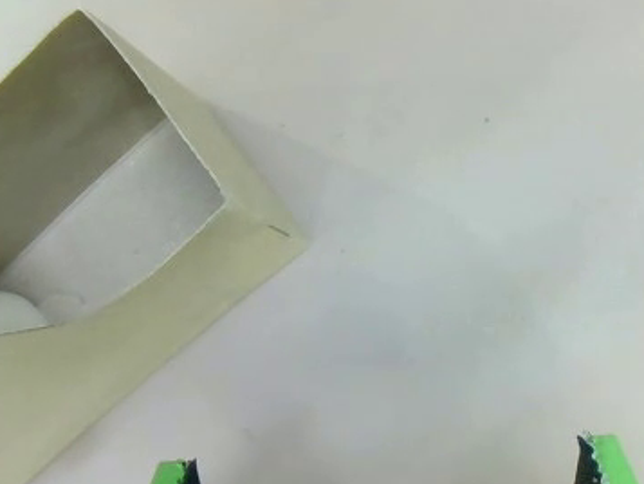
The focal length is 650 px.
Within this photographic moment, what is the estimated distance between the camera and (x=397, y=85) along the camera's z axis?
25.2 centimetres

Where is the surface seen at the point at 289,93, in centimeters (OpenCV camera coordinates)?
(-1.4, -6.1, 26.2)

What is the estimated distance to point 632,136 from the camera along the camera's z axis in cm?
22.8

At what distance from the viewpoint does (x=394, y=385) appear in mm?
235

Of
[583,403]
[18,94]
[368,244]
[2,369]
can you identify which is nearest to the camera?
[2,369]

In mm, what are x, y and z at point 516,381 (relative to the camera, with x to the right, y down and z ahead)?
(70, 50, 225)

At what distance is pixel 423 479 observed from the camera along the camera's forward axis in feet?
0.746

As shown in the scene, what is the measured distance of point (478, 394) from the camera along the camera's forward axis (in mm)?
227

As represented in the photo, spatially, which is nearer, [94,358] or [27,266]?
[94,358]

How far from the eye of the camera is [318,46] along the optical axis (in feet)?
0.860

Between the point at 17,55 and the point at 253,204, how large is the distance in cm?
18.7

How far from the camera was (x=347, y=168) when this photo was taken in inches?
9.90

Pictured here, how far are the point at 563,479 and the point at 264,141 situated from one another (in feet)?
0.571

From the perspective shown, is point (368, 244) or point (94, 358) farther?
point (368, 244)

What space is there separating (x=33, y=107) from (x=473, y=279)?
6.54 inches

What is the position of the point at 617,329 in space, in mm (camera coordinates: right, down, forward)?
(107, 31, 219)

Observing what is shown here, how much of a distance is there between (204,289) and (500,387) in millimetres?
110

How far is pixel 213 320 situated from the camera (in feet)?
0.816

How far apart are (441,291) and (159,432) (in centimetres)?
12.6

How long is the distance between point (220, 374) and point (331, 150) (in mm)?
97

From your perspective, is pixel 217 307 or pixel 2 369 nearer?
pixel 2 369

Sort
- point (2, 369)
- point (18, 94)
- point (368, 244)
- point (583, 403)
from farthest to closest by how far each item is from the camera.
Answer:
point (368, 244) → point (583, 403) → point (18, 94) → point (2, 369)

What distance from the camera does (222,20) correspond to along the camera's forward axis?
27.5 cm
